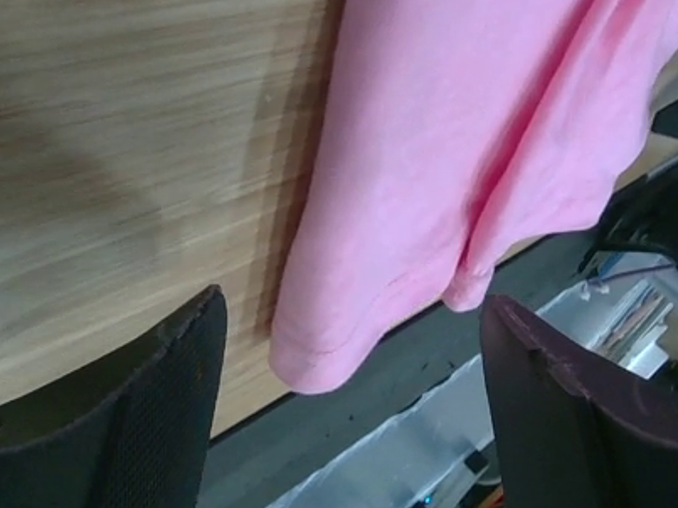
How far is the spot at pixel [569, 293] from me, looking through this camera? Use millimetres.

534 millimetres.

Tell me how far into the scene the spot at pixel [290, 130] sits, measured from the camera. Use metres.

0.153 metres.

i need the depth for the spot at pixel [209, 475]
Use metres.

0.268 metres.

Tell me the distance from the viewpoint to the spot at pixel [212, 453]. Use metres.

0.257 metres.

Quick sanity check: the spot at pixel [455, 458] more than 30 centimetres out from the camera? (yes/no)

Yes.

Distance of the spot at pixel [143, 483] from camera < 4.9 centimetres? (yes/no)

No.

